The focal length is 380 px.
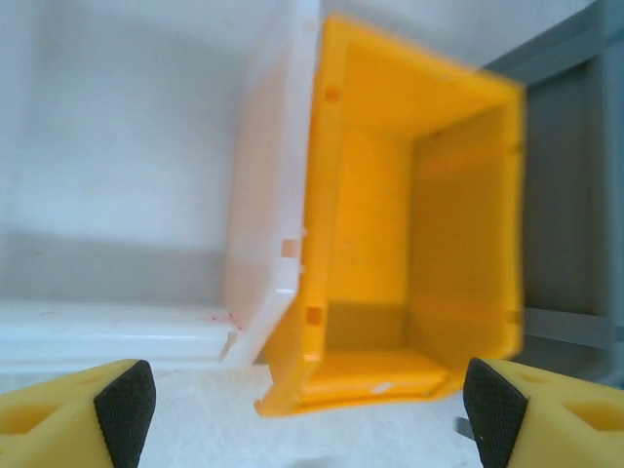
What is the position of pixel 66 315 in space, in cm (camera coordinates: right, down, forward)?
(-9.7, 3.2, 15.3)

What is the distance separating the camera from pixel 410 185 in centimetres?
26.3

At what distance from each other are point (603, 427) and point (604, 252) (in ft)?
0.486

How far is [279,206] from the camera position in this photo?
144mm

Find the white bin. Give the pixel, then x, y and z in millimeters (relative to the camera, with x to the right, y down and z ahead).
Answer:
(265, 175), at (-17, -25, 160)

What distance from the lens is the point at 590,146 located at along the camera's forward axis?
0.188m

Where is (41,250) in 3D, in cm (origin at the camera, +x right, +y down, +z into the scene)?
(-12.2, 0.7, 17.4)

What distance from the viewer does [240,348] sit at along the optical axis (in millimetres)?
170

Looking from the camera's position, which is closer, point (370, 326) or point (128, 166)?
point (128, 166)

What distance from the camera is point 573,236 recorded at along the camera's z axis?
19.6 centimetres

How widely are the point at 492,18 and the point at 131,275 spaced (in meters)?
0.337

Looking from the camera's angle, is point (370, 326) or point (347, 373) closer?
point (347, 373)

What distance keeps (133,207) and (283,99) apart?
0.318ft

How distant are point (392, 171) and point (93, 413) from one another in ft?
0.739

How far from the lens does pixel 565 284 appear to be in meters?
0.199

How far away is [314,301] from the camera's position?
0.147 metres

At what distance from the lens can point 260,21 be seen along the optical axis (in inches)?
8.83

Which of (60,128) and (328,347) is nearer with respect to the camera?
(60,128)
